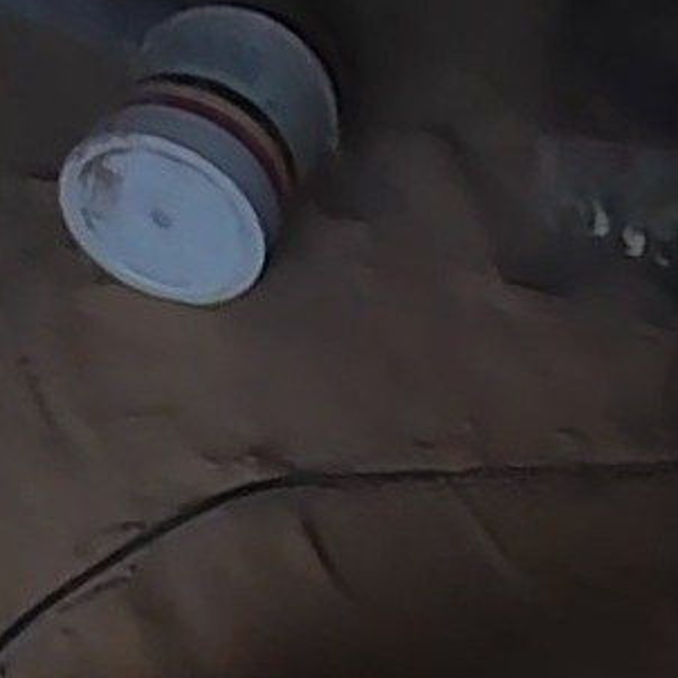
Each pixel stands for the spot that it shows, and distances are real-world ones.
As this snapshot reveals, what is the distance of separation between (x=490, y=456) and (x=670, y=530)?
135 mm

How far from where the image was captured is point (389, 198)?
1136 millimetres

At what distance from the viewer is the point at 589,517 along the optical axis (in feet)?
3.123

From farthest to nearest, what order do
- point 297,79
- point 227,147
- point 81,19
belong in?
point 81,19, point 297,79, point 227,147

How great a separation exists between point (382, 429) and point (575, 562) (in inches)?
6.67

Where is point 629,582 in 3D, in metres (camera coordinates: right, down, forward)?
(0.199, 0.167, 0.918)

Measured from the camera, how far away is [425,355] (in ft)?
3.401

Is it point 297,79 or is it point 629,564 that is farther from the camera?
point 297,79

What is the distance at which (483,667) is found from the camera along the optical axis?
0.869 m

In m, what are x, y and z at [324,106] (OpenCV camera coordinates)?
(-0.013, -0.195, 1.092)

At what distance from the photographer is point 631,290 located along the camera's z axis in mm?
1082

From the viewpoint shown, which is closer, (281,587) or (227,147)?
(281,587)

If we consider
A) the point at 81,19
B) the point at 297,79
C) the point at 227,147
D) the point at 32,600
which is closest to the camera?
the point at 32,600

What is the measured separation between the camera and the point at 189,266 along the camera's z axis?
3.413ft

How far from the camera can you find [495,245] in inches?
43.14

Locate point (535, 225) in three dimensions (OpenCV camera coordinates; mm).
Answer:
(157, -91, 1060)

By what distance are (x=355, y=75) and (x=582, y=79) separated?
0.208 meters

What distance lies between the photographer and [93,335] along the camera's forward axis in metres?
1.028

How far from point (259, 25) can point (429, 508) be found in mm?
406

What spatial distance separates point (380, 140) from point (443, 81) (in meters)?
0.089

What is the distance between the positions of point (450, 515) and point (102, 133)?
38.2 centimetres

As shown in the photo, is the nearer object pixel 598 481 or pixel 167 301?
pixel 598 481

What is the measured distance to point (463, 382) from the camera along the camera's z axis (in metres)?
1.019
